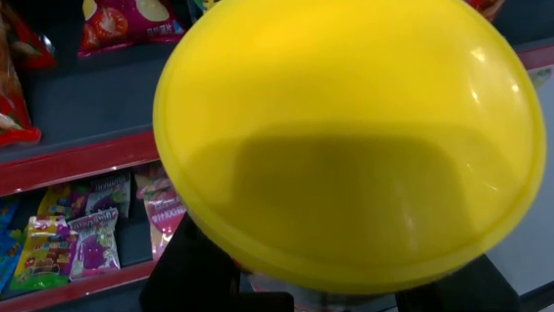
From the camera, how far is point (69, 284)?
2.262 ft

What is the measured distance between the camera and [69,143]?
386 millimetres

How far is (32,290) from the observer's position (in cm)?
69.6

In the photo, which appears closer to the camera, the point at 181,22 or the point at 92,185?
the point at 181,22

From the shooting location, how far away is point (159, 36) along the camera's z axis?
496 millimetres

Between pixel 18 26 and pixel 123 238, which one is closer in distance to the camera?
pixel 18 26

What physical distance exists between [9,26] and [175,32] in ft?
0.729

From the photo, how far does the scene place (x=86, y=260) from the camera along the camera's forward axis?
0.699 meters

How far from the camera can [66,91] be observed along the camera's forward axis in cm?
44.7

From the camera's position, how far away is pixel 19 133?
1.261 ft

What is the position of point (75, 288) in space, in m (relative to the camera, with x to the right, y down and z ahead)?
(-0.429, 0.285, 0.695)

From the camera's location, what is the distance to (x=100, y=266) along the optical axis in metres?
0.695

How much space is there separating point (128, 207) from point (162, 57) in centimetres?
43.6

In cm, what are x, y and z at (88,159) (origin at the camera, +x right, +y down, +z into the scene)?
(-22.5, 0.4, 39.0)

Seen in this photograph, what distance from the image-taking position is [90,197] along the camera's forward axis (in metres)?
0.794

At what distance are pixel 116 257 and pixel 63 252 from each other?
0.392 ft

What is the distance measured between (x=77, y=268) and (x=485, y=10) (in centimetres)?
89.0

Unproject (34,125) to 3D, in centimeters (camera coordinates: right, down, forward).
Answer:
(-30.3, -3.9, 40.7)

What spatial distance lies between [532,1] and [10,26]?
85.5 cm

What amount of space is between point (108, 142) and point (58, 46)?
0.814 feet

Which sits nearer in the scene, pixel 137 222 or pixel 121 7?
pixel 121 7
